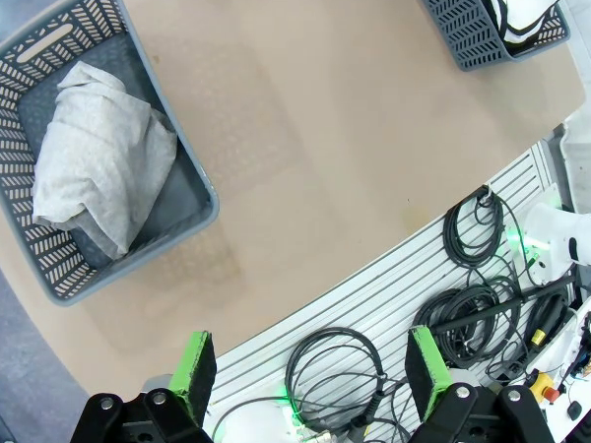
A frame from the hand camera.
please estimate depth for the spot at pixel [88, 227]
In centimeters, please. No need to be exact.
40 cm

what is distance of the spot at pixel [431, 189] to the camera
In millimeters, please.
536 mm

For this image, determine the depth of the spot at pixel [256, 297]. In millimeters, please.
497 mm

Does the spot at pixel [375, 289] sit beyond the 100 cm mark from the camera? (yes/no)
No

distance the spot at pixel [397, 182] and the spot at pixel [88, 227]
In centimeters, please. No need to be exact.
44 cm

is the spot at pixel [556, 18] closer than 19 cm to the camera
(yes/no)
No

